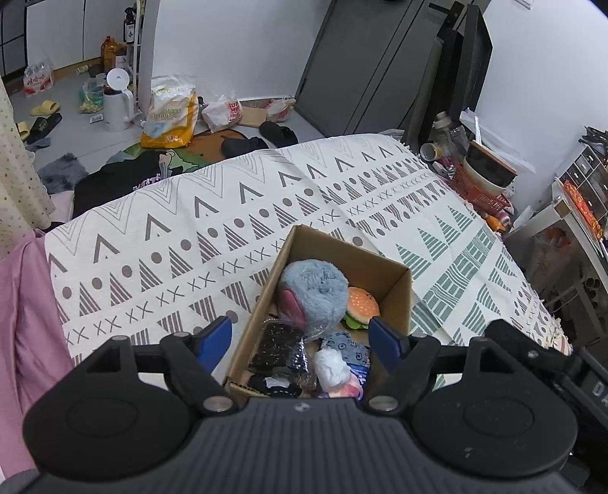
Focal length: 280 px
Q1. How far off is the small burger-shaped soft toy at (361, 306) from whoever took this picture? Roughly is fine.
A1. 34 centimeters

Q2. How do the blue tissue pack at (352, 350) and the yellow sack at (171, 114) compare, which is closer to the camera?
A2. the blue tissue pack

Q3. How far away from the viewer does the spot at pixel (259, 246) sit? Roughly is fine.
A3. 40 centimeters

Q4. How far does the cream woven blanket at (213, 228) sit from the yellow sack at (171, 114)? Roughly is fine.
A4. 88 centimeters

Q5. Given the white kettle at (116, 103) and the cream woven blanket at (213, 228), return the one farther from the camera.
A5. the white kettle

Q6. I wonder if the crumpled white wad at (333, 367) is further away from the camera than the cardboard box at (395, 268). Return a boolean.
A6. false

Q7. Depth reading at the spot at pixel (283, 193)? Roughly is fine.
A7. 47 centimeters

